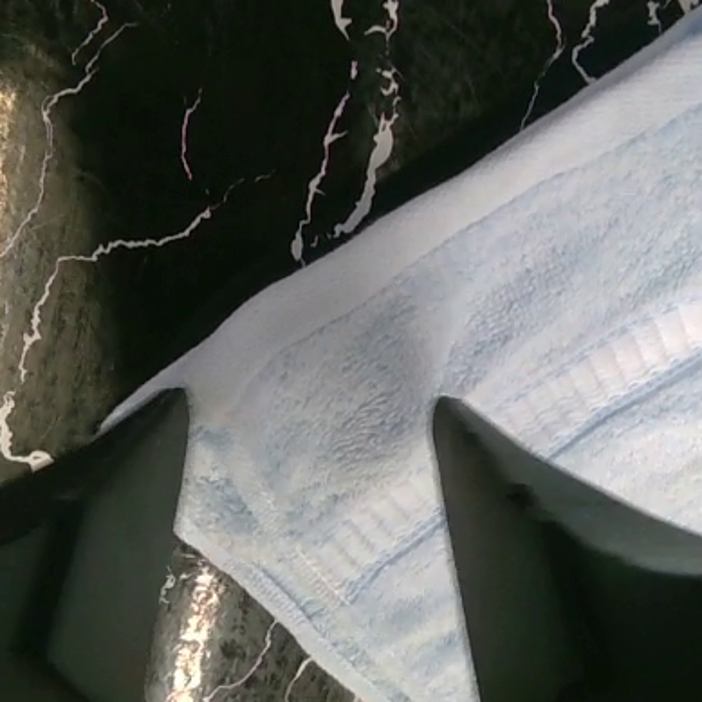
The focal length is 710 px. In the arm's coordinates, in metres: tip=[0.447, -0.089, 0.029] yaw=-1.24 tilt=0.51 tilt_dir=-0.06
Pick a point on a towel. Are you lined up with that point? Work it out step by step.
Towel: at (616, 287)
Where the gripper would land: (298, 385)
Error right in the picture ≈ 0.076 m
Error up in the picture ≈ 0.021 m
Picture right, in the arm's axes = (cos(yaw), sin(yaw)) = (cos(-1.24), sin(-1.24)) = (0.325, -0.946)
Picture up, in the arm's axes = (-sin(yaw), cos(yaw)) = (0.946, 0.325)
Move = error right · picture right + error up · picture up = 0.076 · (0.325, -0.946) + 0.021 · (0.946, 0.325) = (0.045, -0.065) m
Goal = tip + move = (0.447, -0.089) + (0.045, -0.065) = (0.492, -0.154) m
Distance to move = √(0.045² + (-0.065)²) = 0.079 m
Lined up (within 0.02 m)? 0.079 ≥ 0.02, so no
